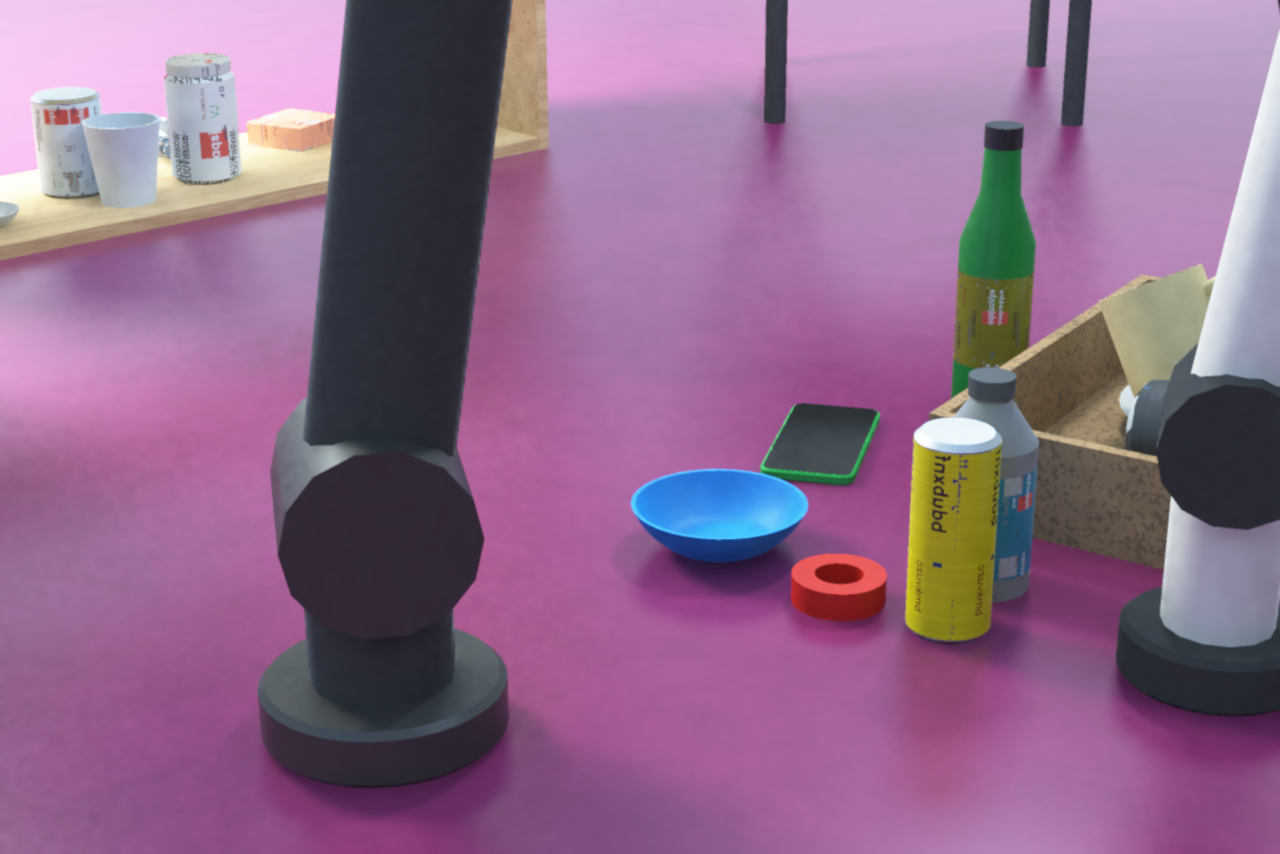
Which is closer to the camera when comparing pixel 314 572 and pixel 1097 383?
pixel 314 572

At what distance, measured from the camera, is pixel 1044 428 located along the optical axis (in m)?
1.60

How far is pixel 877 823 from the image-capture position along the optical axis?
1.08 meters

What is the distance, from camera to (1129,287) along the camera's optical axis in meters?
1.71

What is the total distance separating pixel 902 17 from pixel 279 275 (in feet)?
5.37

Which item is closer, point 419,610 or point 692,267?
point 419,610

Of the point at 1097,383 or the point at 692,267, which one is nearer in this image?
the point at 1097,383

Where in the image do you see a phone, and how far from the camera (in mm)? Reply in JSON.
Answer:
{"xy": [821, 444], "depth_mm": 1561}

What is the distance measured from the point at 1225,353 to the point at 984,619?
0.776 ft

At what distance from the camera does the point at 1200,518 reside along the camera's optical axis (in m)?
1.15

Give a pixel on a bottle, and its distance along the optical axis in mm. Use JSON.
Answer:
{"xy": [994, 263], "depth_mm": 1591}

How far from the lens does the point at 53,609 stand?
4.335 feet

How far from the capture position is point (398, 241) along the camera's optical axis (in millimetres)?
1034

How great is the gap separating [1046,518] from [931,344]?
42.1 centimetres

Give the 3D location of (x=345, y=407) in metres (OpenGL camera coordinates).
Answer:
(-0.154, 0.010, -1.067)

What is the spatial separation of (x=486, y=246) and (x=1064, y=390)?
2.332 ft

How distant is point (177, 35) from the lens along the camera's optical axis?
3.23 metres

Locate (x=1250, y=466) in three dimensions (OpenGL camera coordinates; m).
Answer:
(0.339, -0.022, -1.132)

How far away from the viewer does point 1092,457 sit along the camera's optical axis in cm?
137.3
